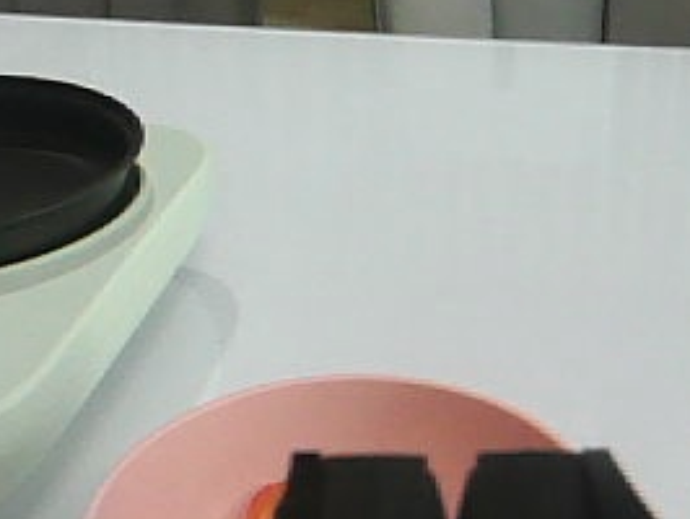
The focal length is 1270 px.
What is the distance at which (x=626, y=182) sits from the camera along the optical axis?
0.681 metres

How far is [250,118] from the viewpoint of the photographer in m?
0.771

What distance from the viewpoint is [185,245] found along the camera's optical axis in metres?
0.529

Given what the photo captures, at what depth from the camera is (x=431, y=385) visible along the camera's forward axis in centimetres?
38.4

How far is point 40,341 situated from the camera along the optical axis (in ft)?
1.349

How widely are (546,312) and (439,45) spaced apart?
1.316ft

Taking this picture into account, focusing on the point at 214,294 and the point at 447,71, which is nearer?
the point at 214,294

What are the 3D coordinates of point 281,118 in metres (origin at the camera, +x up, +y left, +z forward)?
(0.085, 0.038, 0.771)

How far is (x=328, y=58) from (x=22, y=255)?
1.504 ft

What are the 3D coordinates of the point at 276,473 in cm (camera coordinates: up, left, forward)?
(-6.4, 2.0, 38.6)

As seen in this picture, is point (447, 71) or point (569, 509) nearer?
point (569, 509)

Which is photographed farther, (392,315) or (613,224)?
(613,224)

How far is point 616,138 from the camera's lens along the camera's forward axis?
2.428 feet

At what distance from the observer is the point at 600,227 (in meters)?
0.634

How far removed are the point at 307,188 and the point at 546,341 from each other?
0.637ft

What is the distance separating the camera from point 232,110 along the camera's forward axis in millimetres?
784

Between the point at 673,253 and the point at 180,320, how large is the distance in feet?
0.774

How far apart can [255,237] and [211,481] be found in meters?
0.261

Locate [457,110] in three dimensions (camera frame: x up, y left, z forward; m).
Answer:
(0.093, -0.070, 0.786)

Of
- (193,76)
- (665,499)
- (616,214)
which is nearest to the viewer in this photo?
(665,499)

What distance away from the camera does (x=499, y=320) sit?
548mm

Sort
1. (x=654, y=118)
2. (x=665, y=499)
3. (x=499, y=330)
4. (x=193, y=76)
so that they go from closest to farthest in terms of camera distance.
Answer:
(x=665, y=499), (x=499, y=330), (x=654, y=118), (x=193, y=76)

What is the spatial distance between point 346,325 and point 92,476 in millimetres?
137
